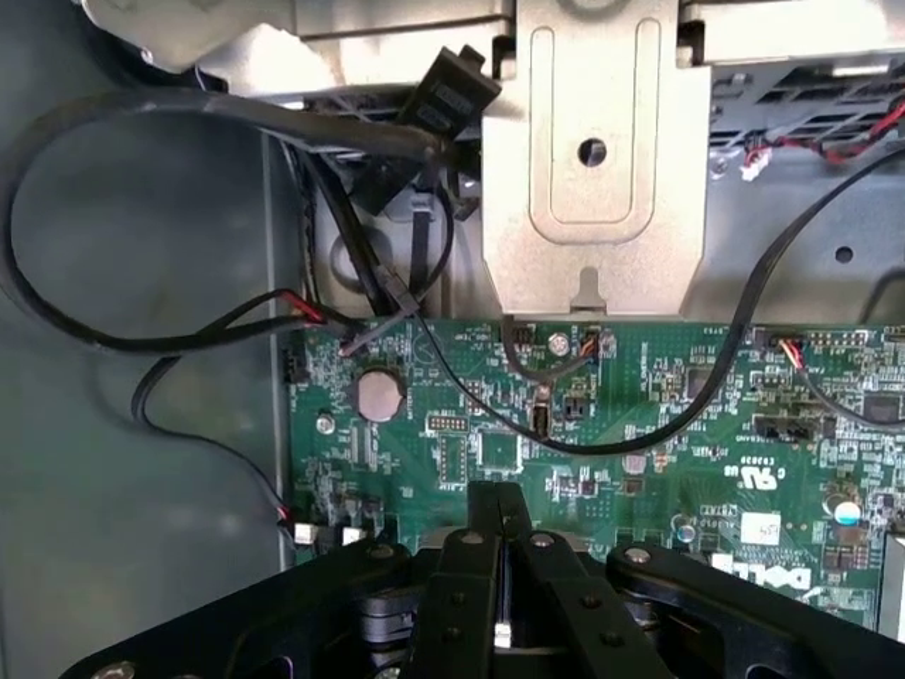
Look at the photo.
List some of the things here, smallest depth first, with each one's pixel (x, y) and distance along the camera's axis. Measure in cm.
1. metal bracket: [779, 30]; 11.6 cm
2. metal bracket: [594, 154]; 12.4 cm
3. black cable: [376, 139]; 12.9 cm
4. black cable: [157, 372]; 15.1 cm
5. white connector: [751, 170]; 18.7 cm
6. black cable: [897, 426]; 19.1 cm
7. red wire: [836, 156]; 19.5 cm
8. green circuit board: [775, 490]; 20.3 cm
9. black cable: [571, 365]; 21.1 cm
10. white connector: [303, 534]; 22.2 cm
11. black cable: [362, 258]; 22.7 cm
12. black cable: [419, 272]; 23.6 cm
13. black cable: [307, 195]; 23.7 cm

